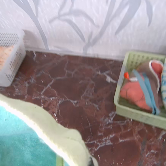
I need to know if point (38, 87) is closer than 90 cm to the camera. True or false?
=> true
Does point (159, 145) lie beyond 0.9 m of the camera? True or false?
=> false
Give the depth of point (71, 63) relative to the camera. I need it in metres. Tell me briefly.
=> The estimated depth of point (71, 63) from the camera is 0.588 m.
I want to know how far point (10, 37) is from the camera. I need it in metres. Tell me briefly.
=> Point (10, 37) is at a depth of 0.616 m.
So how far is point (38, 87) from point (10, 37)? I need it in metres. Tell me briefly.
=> Point (10, 37) lies at a distance from point (38, 87) of about 0.285 m.
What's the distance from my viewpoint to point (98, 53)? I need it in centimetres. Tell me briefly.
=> In this image, the depth of point (98, 53) is roughly 62.1 cm.
